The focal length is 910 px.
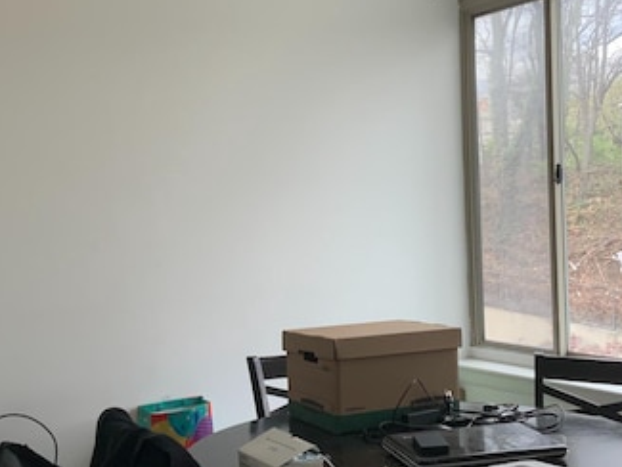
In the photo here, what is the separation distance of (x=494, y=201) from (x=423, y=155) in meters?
0.39

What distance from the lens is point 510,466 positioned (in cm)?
208

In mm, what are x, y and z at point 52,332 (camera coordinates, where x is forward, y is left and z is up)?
(3303, 941, -359)

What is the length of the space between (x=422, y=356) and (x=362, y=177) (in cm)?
153

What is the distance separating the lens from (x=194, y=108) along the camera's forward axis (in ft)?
11.8

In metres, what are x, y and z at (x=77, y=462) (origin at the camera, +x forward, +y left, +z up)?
(3.31, 0.86, -0.84)

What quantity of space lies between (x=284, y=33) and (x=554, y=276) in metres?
1.54

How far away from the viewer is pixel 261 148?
3755mm

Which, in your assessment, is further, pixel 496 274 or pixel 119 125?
pixel 496 274

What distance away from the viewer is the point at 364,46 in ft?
13.2

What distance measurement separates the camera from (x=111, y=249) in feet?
11.3

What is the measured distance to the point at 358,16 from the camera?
4007 millimetres

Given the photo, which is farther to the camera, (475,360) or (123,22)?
(475,360)

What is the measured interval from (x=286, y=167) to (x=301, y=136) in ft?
0.50

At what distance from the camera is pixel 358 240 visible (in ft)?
13.1

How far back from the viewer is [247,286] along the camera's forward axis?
12.1 ft

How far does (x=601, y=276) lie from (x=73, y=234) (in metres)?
2.11

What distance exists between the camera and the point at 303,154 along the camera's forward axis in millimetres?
3857

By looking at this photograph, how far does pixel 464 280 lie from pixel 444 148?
63 centimetres

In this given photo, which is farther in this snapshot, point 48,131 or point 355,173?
point 355,173

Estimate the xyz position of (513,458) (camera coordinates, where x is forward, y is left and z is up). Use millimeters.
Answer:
(2169, -484, -538)
